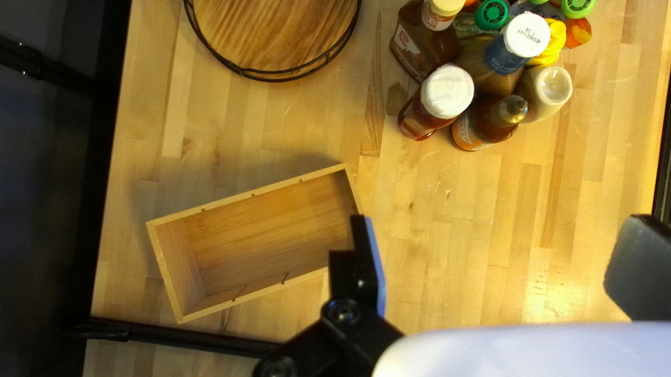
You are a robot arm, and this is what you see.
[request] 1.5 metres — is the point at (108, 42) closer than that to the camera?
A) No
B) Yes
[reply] B)
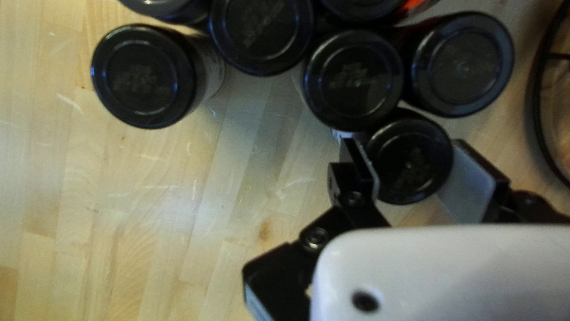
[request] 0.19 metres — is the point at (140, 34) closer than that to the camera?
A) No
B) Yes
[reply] B)
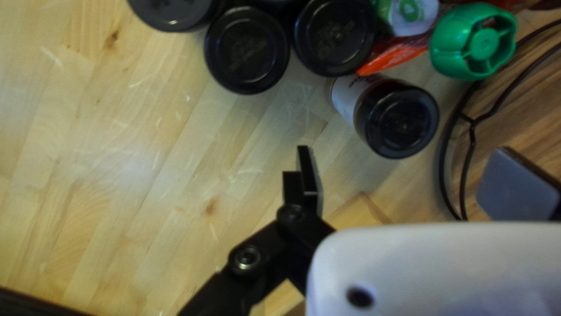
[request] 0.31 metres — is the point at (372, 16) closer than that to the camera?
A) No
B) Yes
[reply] B)
